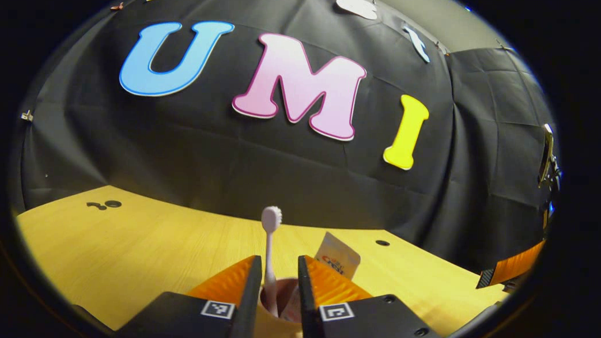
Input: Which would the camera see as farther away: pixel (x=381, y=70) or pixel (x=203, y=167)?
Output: pixel (x=381, y=70)
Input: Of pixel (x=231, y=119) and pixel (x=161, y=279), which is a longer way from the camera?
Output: pixel (x=231, y=119)
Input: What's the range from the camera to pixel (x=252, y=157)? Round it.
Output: 46 cm
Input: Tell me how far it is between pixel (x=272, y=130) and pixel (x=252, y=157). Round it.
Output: 9 cm
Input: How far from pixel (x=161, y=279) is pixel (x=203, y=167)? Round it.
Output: 33 cm
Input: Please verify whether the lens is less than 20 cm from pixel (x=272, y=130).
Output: no
